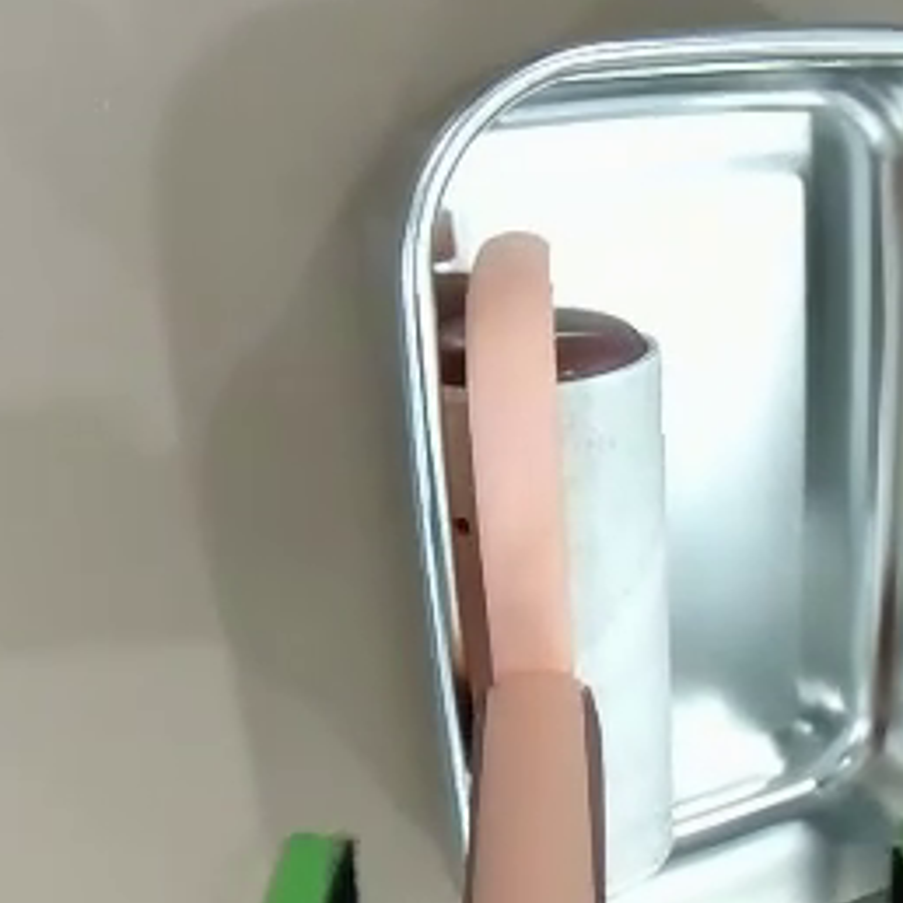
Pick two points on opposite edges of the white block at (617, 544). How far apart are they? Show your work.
Physical span ~ 10.1 cm
Opposite edges: (608, 318), (631, 884)
Span in pixels = sqrt((631 - 608)**2 + (884 - 318)**2) = 566 px
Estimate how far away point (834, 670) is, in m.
0.29
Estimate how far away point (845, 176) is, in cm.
24.6
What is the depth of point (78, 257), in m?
0.20
